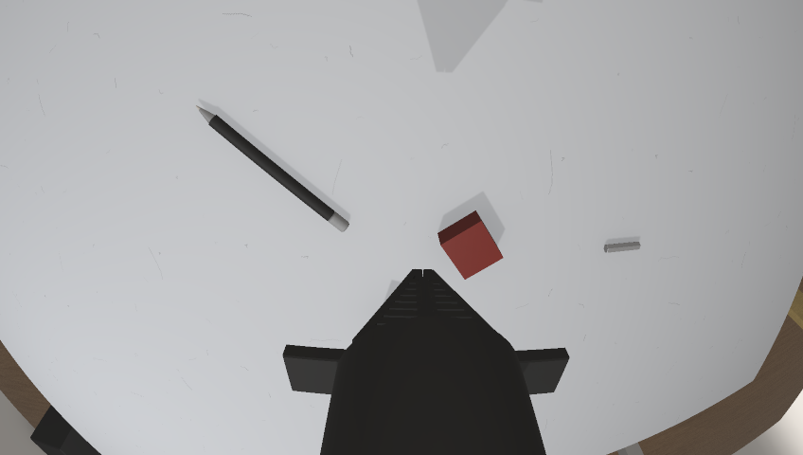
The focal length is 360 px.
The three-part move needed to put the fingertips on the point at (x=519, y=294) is 9 centimetres right, 9 centimetres down and 11 centimetres forward.
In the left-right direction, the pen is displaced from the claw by 10 centimetres left.
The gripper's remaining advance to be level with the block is 9 centimetres.
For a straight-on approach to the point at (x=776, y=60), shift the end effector 38 centimetres right and 16 centimetres up.
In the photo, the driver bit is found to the right of the gripper.
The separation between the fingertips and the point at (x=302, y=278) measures 16 centimetres.
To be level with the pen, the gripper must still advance 9 centimetres.
